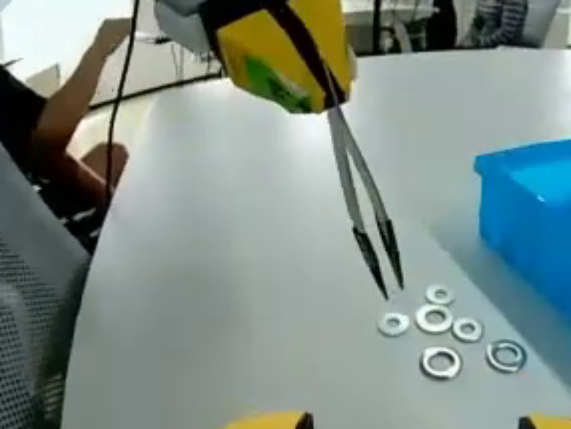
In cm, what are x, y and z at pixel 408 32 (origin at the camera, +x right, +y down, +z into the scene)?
(64.9, -105.9, 220.6)

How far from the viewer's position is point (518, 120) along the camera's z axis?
0.419m

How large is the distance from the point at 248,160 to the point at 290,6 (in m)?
0.266

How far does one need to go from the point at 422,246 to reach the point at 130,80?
4.605 m

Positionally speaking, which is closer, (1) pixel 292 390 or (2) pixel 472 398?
(2) pixel 472 398

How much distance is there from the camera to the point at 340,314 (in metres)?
0.213

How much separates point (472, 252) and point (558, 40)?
4.474 meters

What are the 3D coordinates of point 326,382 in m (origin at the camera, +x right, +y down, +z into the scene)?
(0.015, 0.074, 0.178)

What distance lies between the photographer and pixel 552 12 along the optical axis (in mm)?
1764

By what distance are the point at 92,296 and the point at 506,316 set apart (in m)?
0.255

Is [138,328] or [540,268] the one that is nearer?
[540,268]

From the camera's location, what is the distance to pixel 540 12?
5.917 ft

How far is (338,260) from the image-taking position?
0.830 feet

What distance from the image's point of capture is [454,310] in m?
0.199

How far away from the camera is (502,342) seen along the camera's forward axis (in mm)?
173

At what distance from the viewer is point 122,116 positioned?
3.814 meters

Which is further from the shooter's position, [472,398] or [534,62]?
[534,62]

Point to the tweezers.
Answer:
(350, 184)
